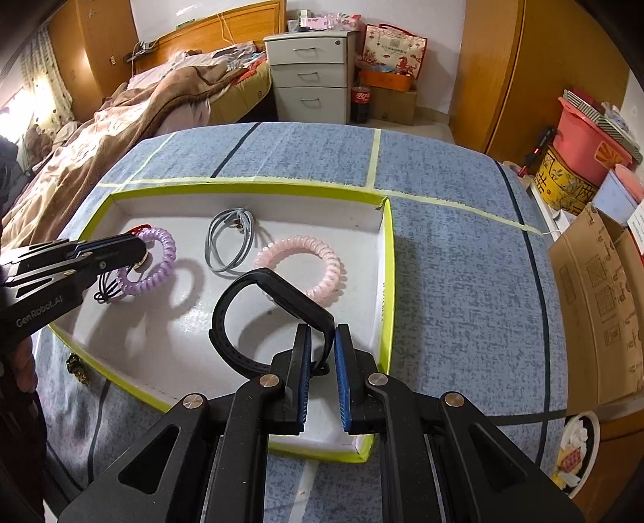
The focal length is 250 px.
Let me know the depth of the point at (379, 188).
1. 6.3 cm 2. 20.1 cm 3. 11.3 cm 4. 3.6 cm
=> 2
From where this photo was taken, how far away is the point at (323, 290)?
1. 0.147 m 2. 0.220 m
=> 1
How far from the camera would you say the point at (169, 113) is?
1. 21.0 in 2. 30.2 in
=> 1
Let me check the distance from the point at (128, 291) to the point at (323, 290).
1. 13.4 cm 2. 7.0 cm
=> 1
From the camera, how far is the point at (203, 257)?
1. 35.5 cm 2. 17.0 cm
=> 2
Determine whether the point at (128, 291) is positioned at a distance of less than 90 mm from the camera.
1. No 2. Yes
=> 1
